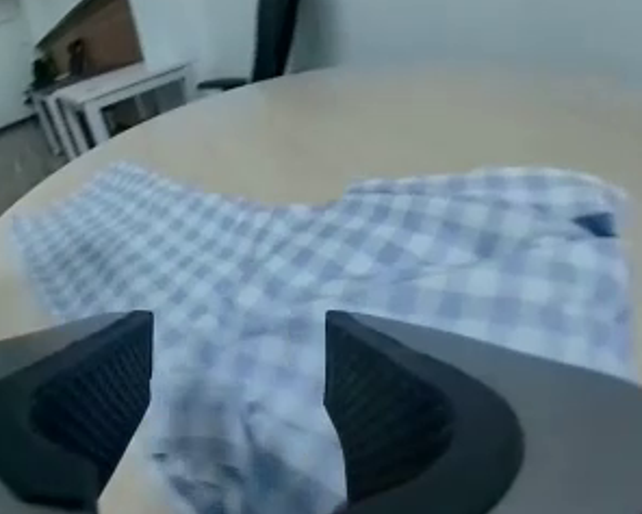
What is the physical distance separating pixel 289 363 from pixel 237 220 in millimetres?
126

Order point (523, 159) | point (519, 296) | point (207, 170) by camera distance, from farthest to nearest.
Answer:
point (207, 170) > point (523, 159) > point (519, 296)

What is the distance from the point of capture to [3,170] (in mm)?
2394

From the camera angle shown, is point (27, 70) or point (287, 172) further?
point (27, 70)

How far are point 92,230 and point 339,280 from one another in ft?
0.80

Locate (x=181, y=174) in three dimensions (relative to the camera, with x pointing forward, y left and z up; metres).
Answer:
(0.352, 0.162, 0.091)

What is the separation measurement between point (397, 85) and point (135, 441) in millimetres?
574

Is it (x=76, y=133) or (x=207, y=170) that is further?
(x=76, y=133)

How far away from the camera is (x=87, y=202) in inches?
12.45

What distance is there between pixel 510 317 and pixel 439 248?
0.06 meters

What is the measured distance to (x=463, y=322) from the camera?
0.575 feet

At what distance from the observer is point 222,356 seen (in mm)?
178

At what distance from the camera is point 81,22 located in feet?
7.03

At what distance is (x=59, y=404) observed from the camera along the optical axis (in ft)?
0.18

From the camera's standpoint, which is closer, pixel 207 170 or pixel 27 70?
pixel 207 170

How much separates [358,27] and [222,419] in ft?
3.80

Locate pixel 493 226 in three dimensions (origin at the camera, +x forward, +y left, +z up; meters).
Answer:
(0.228, -0.119, 0.016)

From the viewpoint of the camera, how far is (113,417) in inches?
3.13

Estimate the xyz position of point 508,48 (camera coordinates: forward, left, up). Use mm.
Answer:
(764, -548, 514)

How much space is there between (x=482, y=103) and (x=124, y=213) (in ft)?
1.54

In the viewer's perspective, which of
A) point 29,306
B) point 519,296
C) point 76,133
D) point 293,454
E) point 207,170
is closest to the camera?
point 293,454

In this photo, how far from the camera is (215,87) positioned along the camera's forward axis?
4.086 feet

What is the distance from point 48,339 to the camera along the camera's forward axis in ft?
0.21
